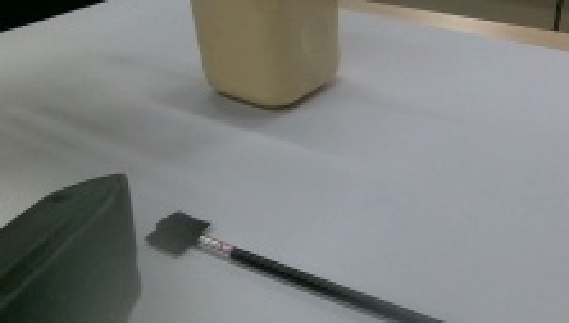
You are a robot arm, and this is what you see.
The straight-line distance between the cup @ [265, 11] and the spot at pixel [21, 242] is 0.302 meters.
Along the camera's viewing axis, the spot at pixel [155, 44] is 0.533 meters out.
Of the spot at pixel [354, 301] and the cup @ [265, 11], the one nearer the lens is the spot at pixel [354, 301].
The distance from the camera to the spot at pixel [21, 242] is 0.070 meters.
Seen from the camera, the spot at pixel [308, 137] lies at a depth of 0.359 meters.
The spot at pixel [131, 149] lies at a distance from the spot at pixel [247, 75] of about 0.090 meters.
